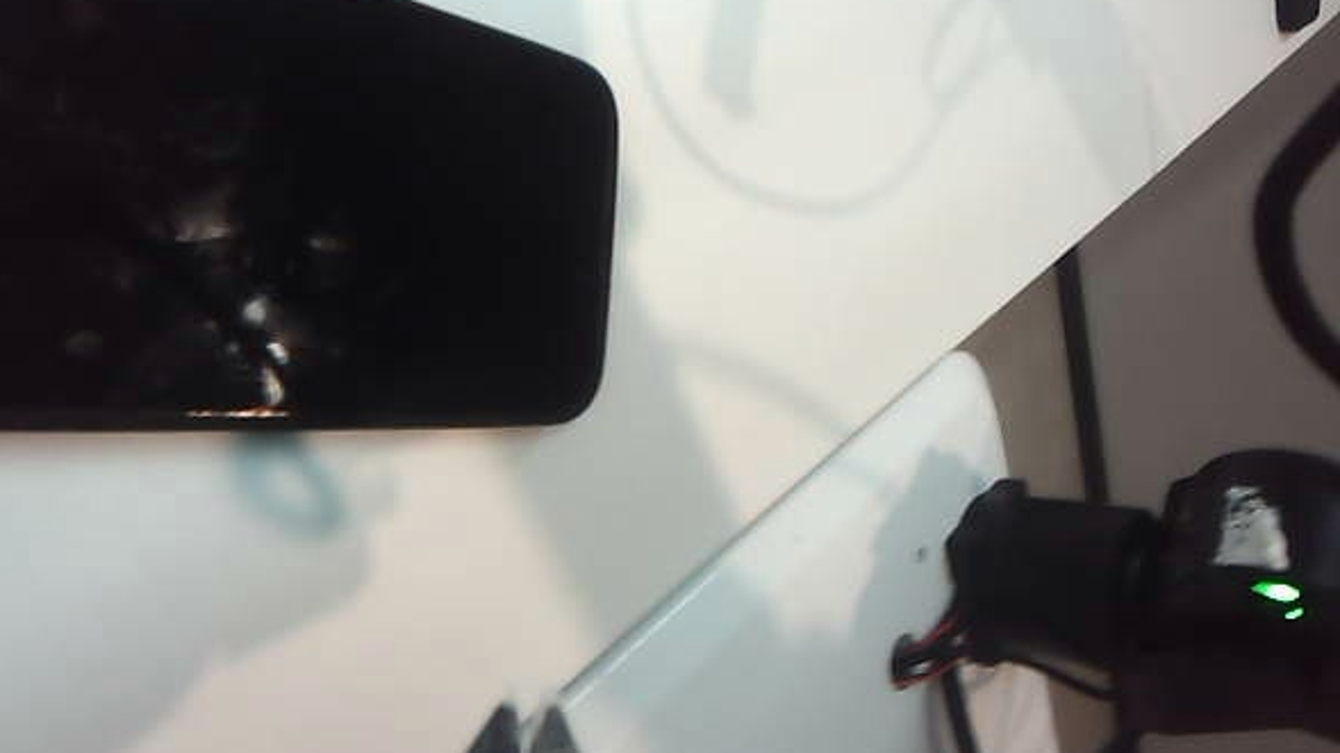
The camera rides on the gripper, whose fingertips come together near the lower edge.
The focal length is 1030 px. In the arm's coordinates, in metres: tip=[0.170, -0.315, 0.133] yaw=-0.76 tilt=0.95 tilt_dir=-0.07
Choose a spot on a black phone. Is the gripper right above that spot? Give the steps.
Black phone: at (228, 183)
Spot straight below the gripper: (92, 579)
Gap right in the picture ~ 0.013 m
Gap up in the picture ~ 0.063 m
Picture right, in the arm's axes = (cos(yaw), sin(yaw)) = (cos(-0.76), sin(-0.76)) = (0.725, -0.689)
Picture up, in the arm's axes = (-sin(yaw), cos(yaw)) = (0.689, 0.725)
Move = gap right * picture right + gap up * picture up = 0.013 * (0.725, -0.689) + 0.063 * (0.689, 0.725) = (0.053, 0.037) m
New position = tip + move = (0.170, -0.315) + (0.053, 0.037) = (0.223, -0.278) m
Distance to move = sqrt(0.053**2 + 0.037**2) = 0.065 m
Lined up (within 0.02 m)? 0.065 >= 0.02, so no
